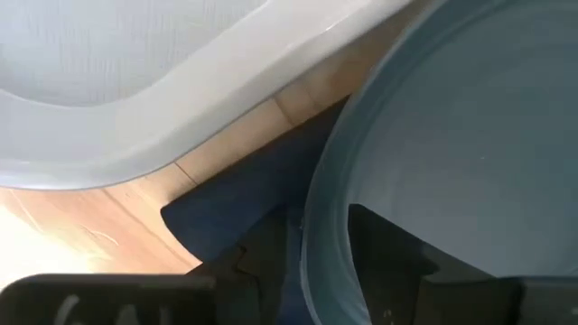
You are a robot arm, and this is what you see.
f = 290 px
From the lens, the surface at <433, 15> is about 8.6 centimeters away.
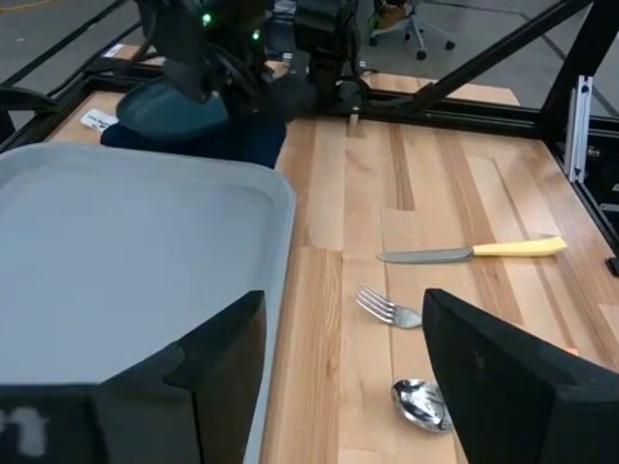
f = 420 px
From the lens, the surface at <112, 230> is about 44.3 centimeters away.
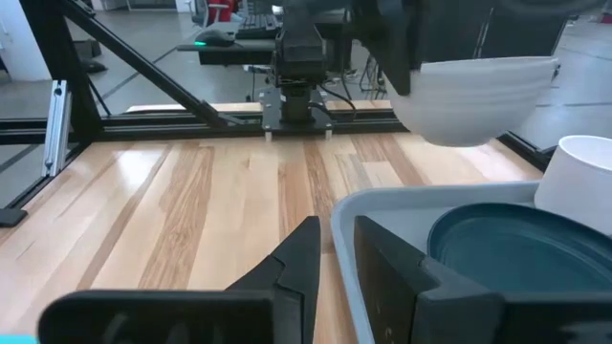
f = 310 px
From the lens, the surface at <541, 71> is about 24.3 centimeters away.
